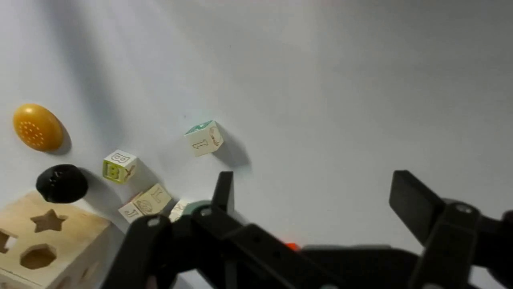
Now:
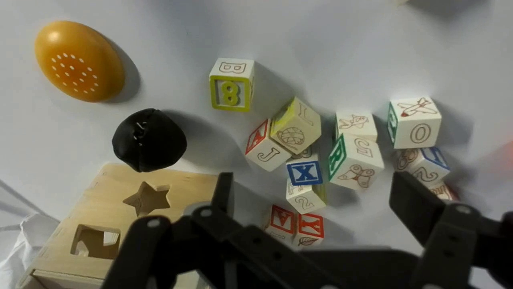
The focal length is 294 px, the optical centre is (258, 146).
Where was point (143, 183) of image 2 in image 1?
[51, 210]
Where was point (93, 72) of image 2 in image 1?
[42, 136]
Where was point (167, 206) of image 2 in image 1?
[60, 230]
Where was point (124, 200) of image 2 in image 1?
[31, 218]
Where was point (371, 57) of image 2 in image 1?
[198, 174]
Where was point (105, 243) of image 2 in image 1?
[7, 245]
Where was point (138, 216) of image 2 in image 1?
[36, 230]
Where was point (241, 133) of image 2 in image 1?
[125, 195]
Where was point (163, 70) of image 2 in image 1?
[86, 145]
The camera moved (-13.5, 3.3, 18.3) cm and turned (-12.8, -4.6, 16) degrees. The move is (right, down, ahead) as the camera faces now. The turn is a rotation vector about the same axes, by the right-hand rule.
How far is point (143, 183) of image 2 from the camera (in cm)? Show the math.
In image 1: (51, 210)
Lens distortion: small
Corrected for the turn = (51, 210) rotated by (12.8, 4.6, -16) degrees = (106, 189)
Disparity in x = 106 - 143 = -37 px
Pixels from centre = 106 - 258 = -152 px
Depth = (focal length * move right - pixels from centre * move ahead) / disparity = (294 * (-13.5) - (-152) * 18.3) / (-37) = (-3969 - (-2781.6)) / (-37) = -1187.4 / (-37) = 32.1 cm
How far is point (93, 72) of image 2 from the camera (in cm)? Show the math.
In image 1: (42, 136)
Lens distortion: small
Corrected for the turn = (42, 136) rotated by (12.8, 4.6, -16) degrees = (71, 127)
Disparity in y = 127 - 72 = 55 px
Pixels from centre = 127 - 146 = -19 px
Depth = (focal length * move down - pixels from centre * move ahead) / disparity = (294 * 3.3 - (-19) * 18.3) / 55 = (970.2 - (-347.7)) / 55 = 1317.9 / 55 = 24.0 cm
